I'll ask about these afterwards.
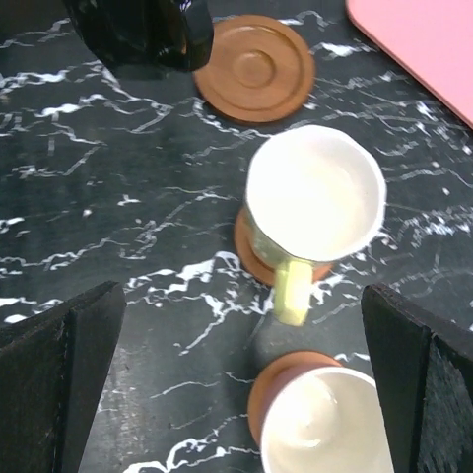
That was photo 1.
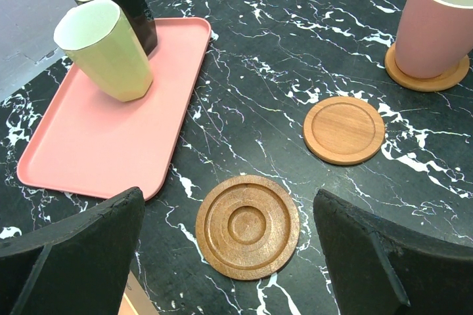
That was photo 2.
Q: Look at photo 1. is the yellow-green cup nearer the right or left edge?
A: right
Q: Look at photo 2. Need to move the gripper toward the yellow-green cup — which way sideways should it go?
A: left
